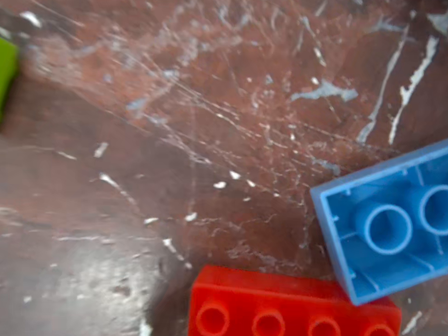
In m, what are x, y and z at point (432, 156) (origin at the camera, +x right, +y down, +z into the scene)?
(0.057, -0.003, 0.079)

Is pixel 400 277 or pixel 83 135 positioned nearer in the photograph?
pixel 400 277

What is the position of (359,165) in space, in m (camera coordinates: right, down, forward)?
(0.047, -0.001, 0.104)

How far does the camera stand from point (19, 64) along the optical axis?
11.8cm

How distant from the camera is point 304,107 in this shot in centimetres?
10.6

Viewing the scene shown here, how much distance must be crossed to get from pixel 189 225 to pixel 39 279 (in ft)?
0.188

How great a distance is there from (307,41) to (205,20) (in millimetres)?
35

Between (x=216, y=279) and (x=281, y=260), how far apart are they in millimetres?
25

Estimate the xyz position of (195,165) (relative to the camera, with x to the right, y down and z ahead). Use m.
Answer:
(-0.009, 0.000, 0.111)

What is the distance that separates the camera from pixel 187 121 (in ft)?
0.363

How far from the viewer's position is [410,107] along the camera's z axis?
10.1cm

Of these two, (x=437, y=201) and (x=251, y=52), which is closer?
(x=437, y=201)

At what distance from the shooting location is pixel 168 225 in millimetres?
112

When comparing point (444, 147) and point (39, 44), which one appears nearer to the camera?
point (444, 147)

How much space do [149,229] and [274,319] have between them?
0.172ft

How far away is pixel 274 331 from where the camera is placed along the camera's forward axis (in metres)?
0.087

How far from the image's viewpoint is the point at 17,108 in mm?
118

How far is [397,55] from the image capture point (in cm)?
10.2

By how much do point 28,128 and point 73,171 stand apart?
0.020 metres

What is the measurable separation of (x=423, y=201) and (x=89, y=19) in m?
0.119

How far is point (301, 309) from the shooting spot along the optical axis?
88mm
